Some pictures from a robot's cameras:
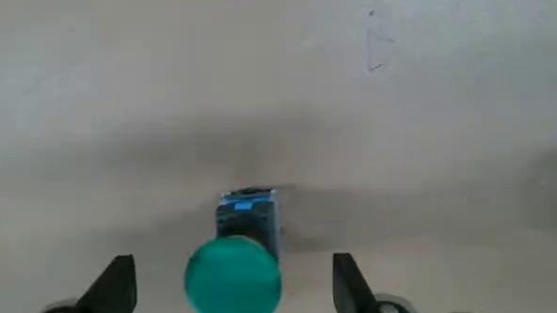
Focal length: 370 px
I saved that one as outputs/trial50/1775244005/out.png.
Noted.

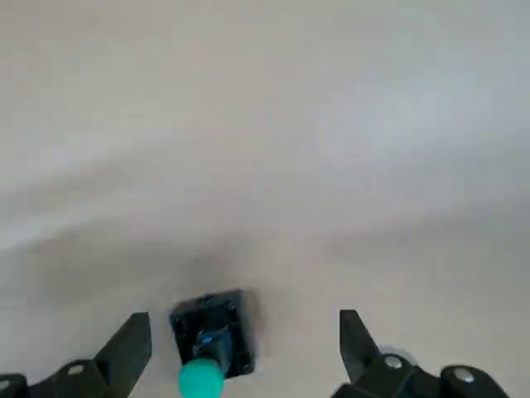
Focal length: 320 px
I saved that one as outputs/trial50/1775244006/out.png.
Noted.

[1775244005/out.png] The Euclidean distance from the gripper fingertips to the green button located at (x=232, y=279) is 1.7cm.
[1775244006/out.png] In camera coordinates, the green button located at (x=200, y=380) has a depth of 27.5cm.
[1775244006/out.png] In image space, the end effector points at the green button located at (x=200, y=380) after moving down.
